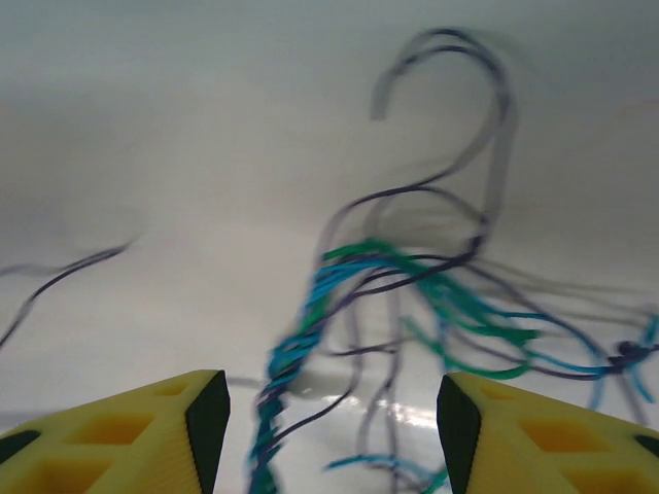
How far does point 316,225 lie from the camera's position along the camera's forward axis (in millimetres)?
185

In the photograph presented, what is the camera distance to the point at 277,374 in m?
0.193

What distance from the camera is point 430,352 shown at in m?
0.170

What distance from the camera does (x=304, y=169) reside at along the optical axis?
185mm

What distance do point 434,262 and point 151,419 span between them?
0.410ft

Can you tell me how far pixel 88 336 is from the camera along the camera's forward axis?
24.2 centimetres

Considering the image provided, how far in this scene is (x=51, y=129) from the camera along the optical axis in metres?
0.242

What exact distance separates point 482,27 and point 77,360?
27.9cm

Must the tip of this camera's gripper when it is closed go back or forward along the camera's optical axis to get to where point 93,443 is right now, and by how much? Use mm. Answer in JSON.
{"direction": "back", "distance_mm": 27}

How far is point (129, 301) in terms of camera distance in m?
0.228

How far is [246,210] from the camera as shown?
19.7 cm

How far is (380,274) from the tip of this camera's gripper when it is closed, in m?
0.087

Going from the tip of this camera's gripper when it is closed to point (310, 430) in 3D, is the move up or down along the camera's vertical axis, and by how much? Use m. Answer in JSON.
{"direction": "down", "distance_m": 0.054}

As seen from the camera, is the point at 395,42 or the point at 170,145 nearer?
the point at 395,42

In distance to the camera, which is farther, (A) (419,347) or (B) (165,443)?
(A) (419,347)

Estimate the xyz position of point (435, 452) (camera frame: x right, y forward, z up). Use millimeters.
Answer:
(46, 172, -88)

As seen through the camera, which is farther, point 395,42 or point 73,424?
point 395,42

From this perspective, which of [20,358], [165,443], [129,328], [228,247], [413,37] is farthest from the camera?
[20,358]

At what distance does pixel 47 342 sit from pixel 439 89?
0.271 m

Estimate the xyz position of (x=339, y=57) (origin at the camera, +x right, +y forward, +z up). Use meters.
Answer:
(0.005, 0.176, 0.083)

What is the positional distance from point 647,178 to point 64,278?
0.296 metres

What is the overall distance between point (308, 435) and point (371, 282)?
82 millimetres

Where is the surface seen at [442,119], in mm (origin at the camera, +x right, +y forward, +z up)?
(46, 163, 51)

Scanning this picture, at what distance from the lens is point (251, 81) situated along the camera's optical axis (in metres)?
0.192

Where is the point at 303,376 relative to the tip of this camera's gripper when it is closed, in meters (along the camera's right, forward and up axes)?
(-0.013, 0.098, -0.028)

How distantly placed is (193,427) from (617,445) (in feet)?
0.230

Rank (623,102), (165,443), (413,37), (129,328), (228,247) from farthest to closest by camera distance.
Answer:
(129,328), (228,247), (413,37), (623,102), (165,443)
